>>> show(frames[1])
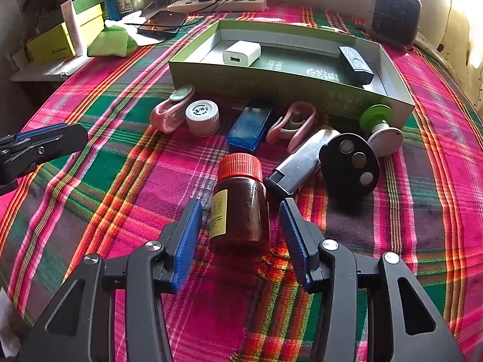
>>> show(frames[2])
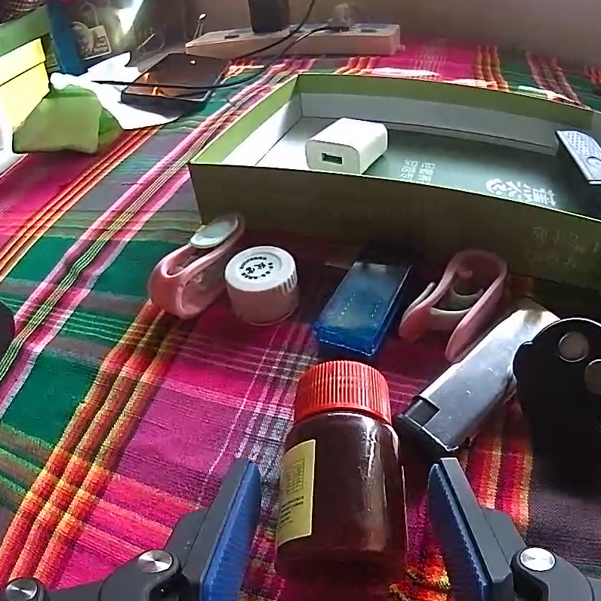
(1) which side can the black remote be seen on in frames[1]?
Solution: right
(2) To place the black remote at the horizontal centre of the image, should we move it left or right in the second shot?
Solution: left
